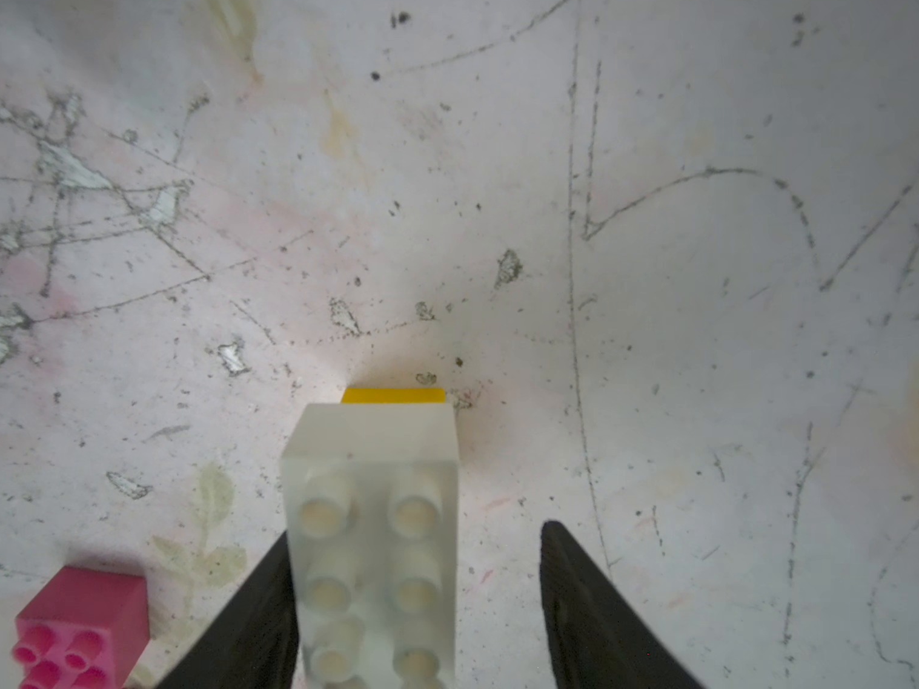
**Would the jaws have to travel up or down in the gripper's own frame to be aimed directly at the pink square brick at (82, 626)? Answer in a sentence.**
In the gripper's frame, pointing straight at the pink square brick at (82, 626) requires the gripper to move down.

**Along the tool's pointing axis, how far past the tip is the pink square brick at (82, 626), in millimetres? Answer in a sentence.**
Ignoring sideways offset, the pink square brick at (82, 626) is ahead of the fingertips along the gripper's axis by 16 millimetres.

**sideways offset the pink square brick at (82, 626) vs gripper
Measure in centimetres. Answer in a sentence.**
The side offset from the fingertips to the pink square brick at (82, 626) works out to 11.4 centimetres to the left.

